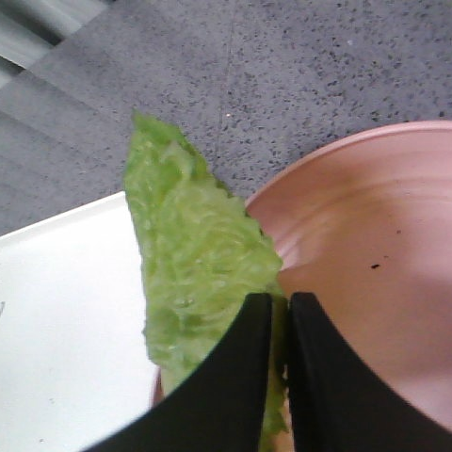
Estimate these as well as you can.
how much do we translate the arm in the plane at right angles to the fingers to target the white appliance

Left: 5.2 inches, down: 4.9 inches.

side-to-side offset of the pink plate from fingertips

Right: 2.2 inches.

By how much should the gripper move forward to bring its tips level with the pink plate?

2.3 inches.

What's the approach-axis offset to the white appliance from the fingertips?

5.4 inches.

